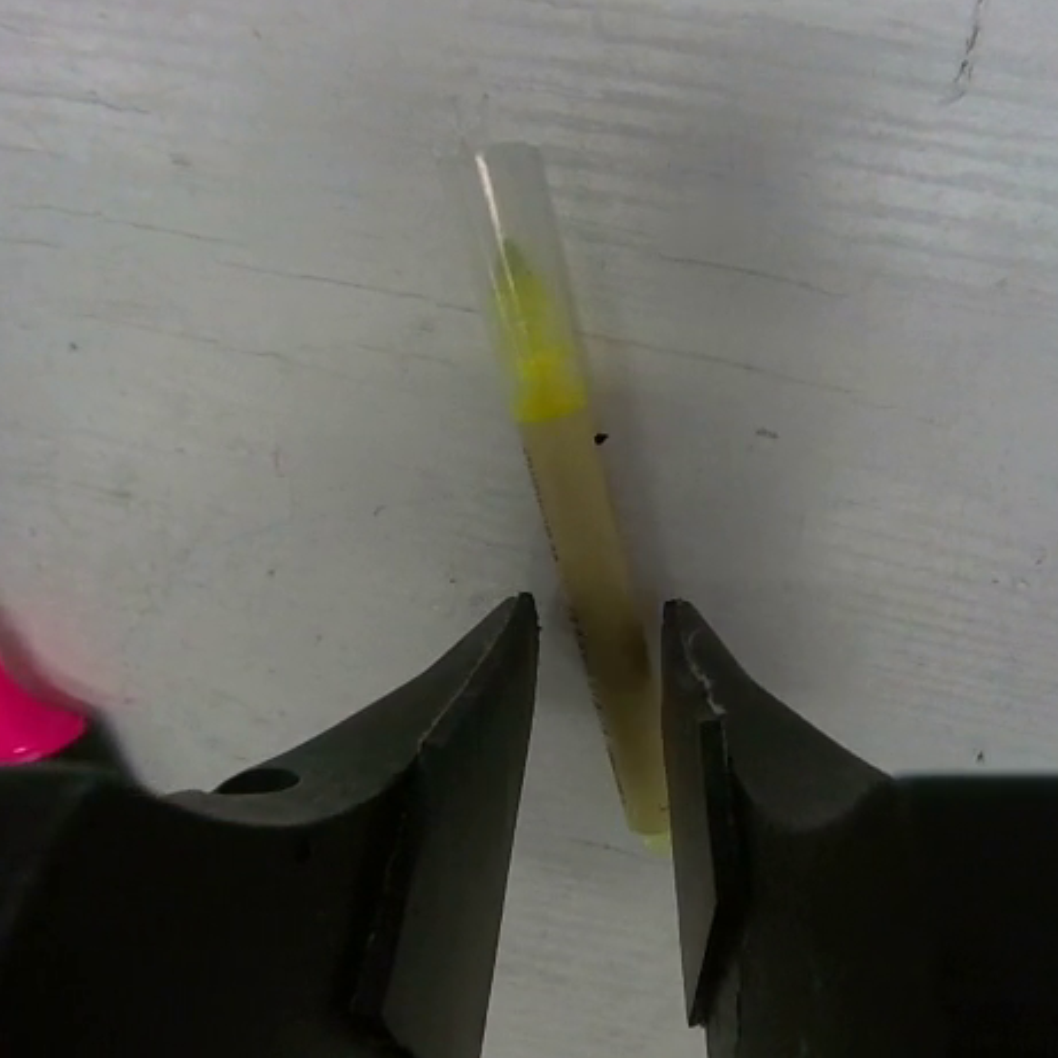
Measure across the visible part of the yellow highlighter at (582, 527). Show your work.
True size ≈ 12.2 cm
Endpoints: (487, 147), (660, 839)
Apparent size = √((660 - 487)² + (839 - 147)²) = 713 px
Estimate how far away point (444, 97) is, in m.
0.130
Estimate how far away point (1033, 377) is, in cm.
13.4
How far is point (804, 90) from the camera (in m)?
0.124
